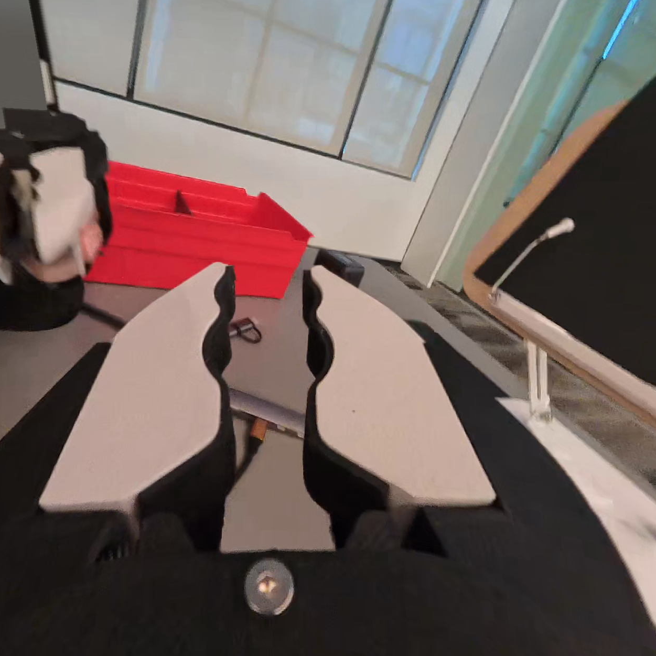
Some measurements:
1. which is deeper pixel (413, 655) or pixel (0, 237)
pixel (0, 237)
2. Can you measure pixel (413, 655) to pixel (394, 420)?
3.6 cm
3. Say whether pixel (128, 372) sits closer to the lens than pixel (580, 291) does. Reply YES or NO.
YES
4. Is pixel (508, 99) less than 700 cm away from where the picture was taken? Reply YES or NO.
YES
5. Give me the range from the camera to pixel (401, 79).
309.1 cm
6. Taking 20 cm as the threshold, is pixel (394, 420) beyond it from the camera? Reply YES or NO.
NO
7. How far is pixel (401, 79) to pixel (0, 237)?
351.3 cm
